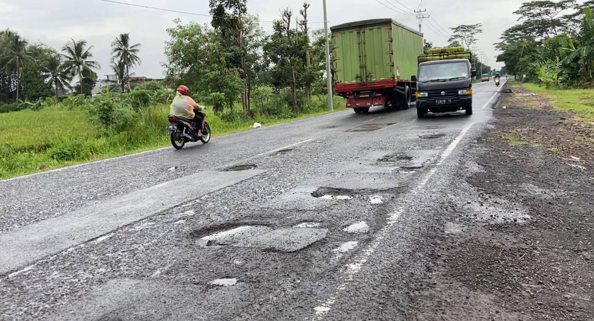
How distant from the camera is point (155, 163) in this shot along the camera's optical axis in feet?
27.2

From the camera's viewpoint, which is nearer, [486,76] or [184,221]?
[184,221]

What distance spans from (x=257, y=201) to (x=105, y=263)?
74.1 inches

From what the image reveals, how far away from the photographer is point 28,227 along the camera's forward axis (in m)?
4.47

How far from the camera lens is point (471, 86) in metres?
14.1

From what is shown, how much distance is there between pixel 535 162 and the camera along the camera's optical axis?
6.85 metres

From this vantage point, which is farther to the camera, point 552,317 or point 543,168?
point 543,168

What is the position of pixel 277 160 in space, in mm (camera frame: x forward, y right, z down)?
(7797, -337, -7)

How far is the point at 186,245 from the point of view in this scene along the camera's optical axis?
3.61 m

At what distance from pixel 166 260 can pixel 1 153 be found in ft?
35.3

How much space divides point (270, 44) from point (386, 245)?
2241 centimetres

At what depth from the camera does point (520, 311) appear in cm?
248

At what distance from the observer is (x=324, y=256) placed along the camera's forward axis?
127 inches

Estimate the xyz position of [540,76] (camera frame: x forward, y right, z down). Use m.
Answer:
(37.19, 19.75, -6.80)

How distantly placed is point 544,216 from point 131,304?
3.61m

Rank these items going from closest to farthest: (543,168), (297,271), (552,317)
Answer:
1. (552,317)
2. (297,271)
3. (543,168)

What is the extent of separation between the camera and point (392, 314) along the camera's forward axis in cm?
242

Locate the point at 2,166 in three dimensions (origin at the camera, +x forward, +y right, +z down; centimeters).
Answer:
(1000, -642, 14)

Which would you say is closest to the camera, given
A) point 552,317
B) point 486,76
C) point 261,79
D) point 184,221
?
point 552,317

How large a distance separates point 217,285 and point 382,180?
322 cm

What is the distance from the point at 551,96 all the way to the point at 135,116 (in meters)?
20.9

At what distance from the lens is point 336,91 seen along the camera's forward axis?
19.4 metres
